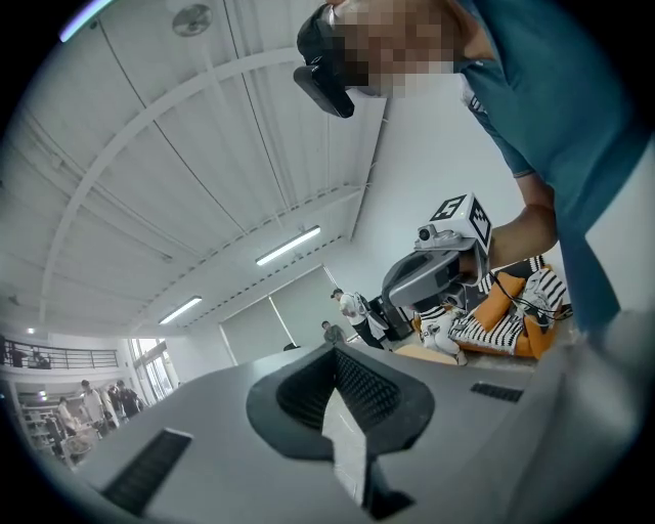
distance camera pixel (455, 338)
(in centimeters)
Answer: 121.1 cm
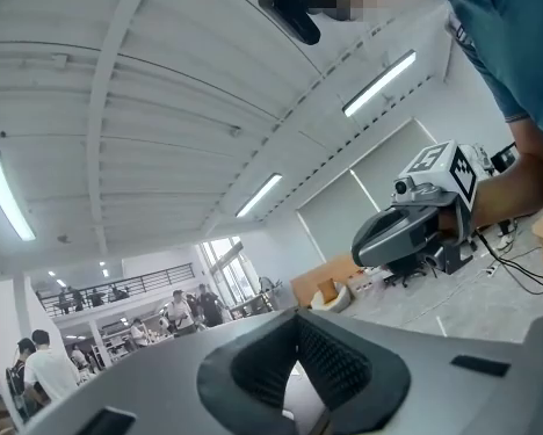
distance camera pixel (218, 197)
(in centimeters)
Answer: 301.4 cm
